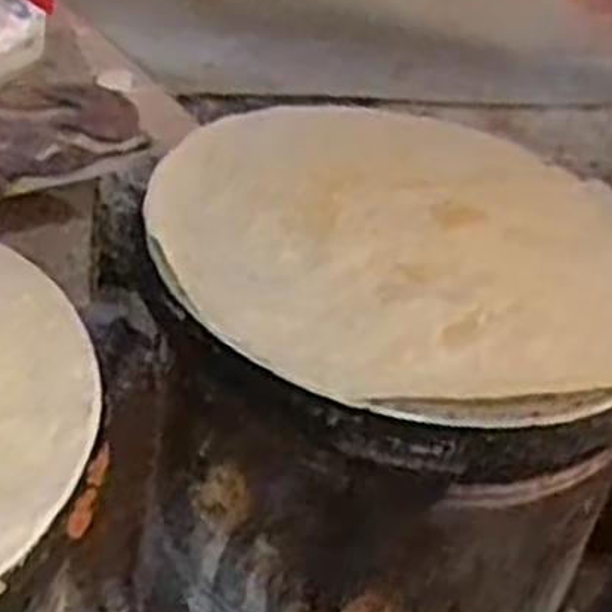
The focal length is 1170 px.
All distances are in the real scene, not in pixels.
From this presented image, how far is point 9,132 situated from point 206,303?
340 millimetres

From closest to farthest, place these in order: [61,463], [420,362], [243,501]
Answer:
[61,463]
[420,362]
[243,501]

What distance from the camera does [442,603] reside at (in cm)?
83.8

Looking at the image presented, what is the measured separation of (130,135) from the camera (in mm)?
1025

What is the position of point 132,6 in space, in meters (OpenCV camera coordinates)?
(-0.192, -0.331, 1.267)

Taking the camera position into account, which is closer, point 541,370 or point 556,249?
point 541,370

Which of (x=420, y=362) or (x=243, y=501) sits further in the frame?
(x=243, y=501)

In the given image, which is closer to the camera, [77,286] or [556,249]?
[556,249]

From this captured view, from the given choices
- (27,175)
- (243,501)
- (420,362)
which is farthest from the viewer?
(27,175)

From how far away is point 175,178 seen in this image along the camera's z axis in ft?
2.68

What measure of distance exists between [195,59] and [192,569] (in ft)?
2.05

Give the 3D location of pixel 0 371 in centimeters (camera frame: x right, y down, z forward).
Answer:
(-17.3, 3.8, 65.8)

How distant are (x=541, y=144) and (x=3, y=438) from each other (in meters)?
0.99

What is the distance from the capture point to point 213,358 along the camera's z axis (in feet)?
2.49

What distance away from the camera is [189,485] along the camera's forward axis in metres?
0.88

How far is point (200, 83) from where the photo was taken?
4.390 ft

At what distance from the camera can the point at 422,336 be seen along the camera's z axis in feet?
2.50

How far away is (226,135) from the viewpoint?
0.89m

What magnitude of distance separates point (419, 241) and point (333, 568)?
0.773 feet

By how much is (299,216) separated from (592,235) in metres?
0.22

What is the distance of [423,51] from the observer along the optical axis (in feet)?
4.45

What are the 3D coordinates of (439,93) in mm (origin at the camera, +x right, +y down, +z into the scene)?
(161, -255, 1404)

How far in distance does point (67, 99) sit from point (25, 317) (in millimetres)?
410
